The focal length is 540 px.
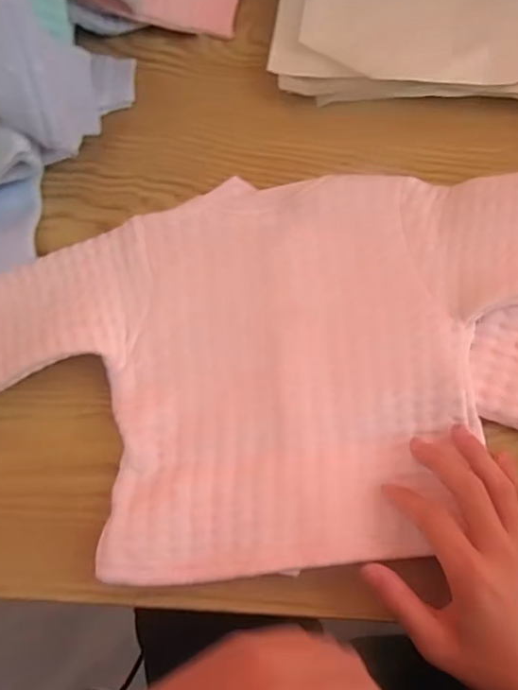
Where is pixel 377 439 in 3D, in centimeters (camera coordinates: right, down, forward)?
(8.4, 6.6, 35.9)

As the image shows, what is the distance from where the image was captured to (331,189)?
425mm

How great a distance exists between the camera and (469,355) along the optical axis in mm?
360

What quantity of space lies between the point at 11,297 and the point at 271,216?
0.676 feet

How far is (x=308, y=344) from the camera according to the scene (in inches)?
15.24

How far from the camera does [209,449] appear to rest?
38.3 cm

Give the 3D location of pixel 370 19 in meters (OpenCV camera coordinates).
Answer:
(0.095, -0.263, 0.456)

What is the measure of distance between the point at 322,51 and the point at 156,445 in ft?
1.111

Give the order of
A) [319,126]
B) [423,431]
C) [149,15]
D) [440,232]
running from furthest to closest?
1. [149,15]
2. [319,126]
3. [440,232]
4. [423,431]

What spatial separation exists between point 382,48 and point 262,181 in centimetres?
14.2

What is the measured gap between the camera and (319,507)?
344 mm

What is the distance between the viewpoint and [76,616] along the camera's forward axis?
1.257 meters

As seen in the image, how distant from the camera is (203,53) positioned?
0.521 meters

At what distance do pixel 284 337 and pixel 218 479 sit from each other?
0.363ft

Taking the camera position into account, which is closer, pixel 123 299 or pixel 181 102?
pixel 123 299

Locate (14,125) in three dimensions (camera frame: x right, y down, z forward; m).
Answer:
(-0.168, -0.153, 0.431)

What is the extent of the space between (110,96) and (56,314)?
21.4 cm

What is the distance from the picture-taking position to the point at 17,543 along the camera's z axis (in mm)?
404

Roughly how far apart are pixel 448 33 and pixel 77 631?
4.423 ft

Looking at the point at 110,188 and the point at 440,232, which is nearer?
the point at 440,232

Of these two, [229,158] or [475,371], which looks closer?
[475,371]

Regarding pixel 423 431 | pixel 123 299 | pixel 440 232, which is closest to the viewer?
pixel 423 431

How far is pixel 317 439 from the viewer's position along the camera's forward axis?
36.4cm
